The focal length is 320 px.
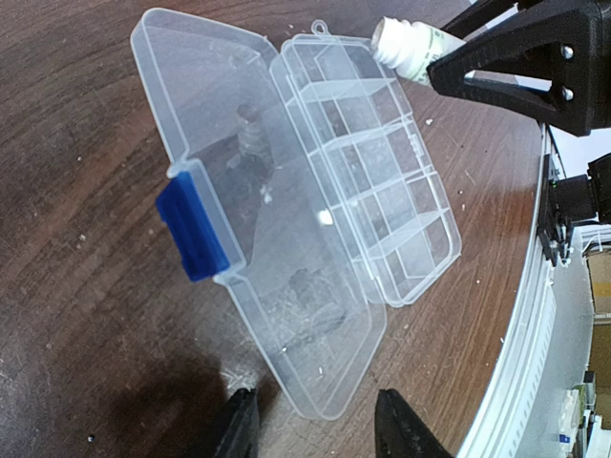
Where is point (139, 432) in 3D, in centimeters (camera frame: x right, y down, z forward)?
(-5.6, 6.3, 8.1)

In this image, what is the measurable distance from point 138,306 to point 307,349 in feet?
0.217

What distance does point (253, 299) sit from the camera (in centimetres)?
11.0

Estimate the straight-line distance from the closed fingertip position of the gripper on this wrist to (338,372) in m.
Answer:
0.038

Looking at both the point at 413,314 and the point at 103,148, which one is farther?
the point at 413,314

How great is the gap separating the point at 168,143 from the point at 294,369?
9.2 cm

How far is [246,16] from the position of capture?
12.8cm

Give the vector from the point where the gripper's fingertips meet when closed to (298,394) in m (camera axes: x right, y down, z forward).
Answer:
(-0.007, 0.008, 0.023)

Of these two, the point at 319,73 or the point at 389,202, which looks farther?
the point at 389,202

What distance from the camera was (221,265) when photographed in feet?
0.227

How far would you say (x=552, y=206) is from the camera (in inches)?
13.70

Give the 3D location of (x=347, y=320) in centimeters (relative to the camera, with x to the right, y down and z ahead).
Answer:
(1.5, 3.5, 13.6)

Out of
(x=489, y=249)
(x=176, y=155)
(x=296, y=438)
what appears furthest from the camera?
(x=489, y=249)

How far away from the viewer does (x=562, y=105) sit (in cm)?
10.5

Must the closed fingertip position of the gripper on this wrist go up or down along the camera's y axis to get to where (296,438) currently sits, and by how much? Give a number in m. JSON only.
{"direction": "down", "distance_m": 0.028}

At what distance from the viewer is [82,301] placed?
79 millimetres

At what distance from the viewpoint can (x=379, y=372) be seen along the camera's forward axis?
14.3 cm

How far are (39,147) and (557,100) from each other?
204 mm

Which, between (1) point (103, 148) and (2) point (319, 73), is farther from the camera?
(2) point (319, 73)

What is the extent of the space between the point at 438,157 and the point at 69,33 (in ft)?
0.711

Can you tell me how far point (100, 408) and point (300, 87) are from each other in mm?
138

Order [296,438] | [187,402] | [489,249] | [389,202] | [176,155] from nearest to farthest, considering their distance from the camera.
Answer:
[176,155], [187,402], [296,438], [389,202], [489,249]

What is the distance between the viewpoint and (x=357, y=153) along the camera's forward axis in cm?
14.2

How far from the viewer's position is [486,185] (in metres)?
0.245

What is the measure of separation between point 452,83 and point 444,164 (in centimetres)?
8.7

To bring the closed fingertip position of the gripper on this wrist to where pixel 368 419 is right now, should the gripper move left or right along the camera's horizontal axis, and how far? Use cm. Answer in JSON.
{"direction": "right", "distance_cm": 2.5}

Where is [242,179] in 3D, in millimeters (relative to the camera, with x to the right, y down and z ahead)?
(-26, -21, 113)
